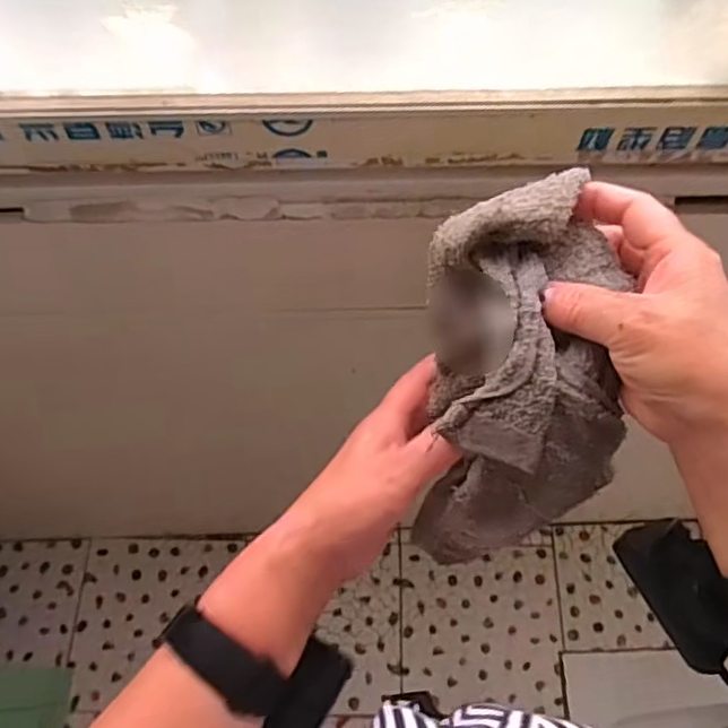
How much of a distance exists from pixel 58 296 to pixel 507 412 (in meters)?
1.306

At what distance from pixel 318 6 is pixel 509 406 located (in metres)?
0.215

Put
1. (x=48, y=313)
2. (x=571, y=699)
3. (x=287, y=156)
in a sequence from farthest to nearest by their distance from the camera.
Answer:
(x=48, y=313), (x=571, y=699), (x=287, y=156)

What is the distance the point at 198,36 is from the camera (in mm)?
340

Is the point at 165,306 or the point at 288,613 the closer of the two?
the point at 288,613

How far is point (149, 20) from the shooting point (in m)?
0.330

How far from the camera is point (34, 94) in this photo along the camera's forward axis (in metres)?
0.374

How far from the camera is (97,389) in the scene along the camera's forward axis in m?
1.466

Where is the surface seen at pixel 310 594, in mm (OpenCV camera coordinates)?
(-27, 116, 340)

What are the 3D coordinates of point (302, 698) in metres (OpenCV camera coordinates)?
(-0.032, 0.174, 0.351)

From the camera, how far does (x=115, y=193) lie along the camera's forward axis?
42.0 cm

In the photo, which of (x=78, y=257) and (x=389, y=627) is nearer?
(x=389, y=627)

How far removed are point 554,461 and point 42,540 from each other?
123.9 centimetres

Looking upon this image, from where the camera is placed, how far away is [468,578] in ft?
4.240

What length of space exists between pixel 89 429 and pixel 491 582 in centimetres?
88.8

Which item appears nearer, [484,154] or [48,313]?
[484,154]

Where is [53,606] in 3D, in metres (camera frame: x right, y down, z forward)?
(-0.576, 0.450, 1.250)

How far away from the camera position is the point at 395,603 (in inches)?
49.98

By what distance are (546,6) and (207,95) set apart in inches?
7.18

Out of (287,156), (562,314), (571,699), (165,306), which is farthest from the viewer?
(165,306)

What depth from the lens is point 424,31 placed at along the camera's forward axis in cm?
33.9

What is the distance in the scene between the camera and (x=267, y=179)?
1.365 feet

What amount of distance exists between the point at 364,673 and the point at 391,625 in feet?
0.312
